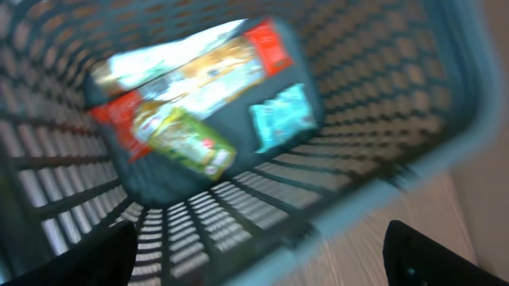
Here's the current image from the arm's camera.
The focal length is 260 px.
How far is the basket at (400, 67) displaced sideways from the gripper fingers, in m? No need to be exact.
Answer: 0.19 m to the right
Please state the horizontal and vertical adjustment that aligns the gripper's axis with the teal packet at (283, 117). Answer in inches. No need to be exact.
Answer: 2 in to the right; 3 in down
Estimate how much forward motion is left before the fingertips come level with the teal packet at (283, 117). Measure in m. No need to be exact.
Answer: Approx. 0.33 m
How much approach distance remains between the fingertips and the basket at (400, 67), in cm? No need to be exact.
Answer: Approx. 27 cm
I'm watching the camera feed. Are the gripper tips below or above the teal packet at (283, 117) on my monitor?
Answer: Below
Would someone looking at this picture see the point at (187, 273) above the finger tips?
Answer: No
